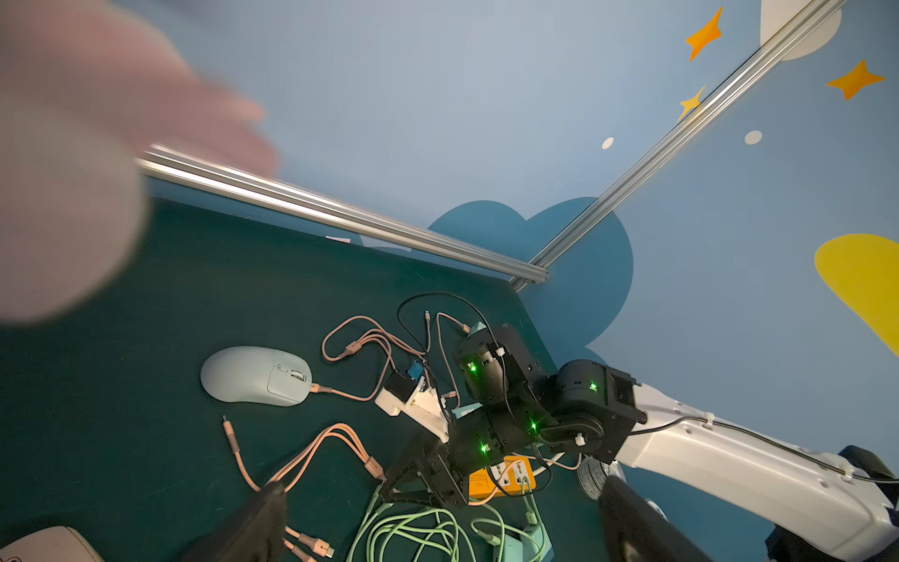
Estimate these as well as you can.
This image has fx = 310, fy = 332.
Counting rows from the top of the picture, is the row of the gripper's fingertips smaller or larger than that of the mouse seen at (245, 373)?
larger

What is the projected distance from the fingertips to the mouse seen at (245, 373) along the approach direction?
approx. 20.1 cm

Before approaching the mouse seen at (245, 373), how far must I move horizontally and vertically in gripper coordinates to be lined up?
20.8 cm left and 12.1 cm down

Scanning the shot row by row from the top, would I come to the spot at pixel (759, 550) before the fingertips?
no

